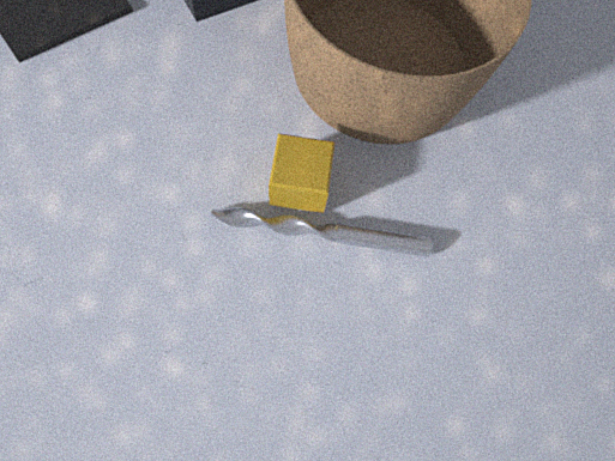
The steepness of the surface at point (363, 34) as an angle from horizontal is 0°.
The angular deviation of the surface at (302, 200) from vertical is 0°.
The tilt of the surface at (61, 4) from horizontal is 0°.
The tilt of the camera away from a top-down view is 18°.
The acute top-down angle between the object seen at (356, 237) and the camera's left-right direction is 8°.
